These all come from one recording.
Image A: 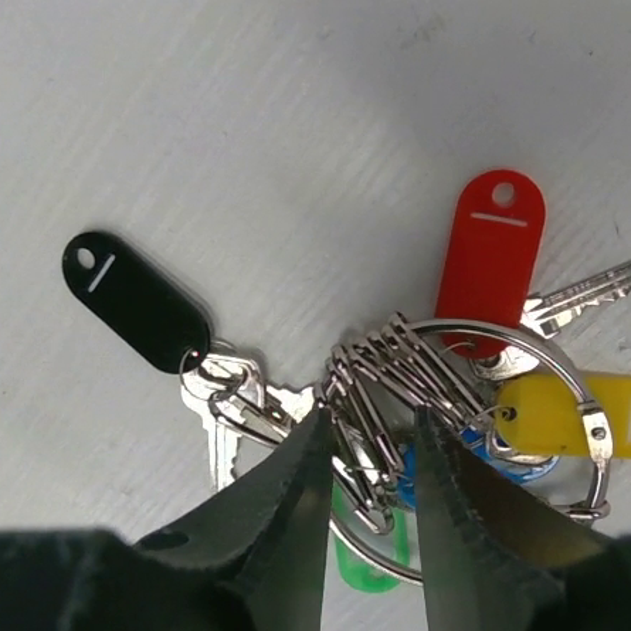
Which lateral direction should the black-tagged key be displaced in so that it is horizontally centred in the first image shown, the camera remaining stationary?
Right
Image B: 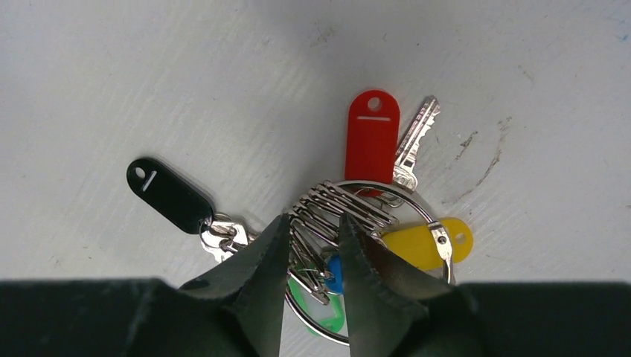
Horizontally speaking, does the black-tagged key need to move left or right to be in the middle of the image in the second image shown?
Right
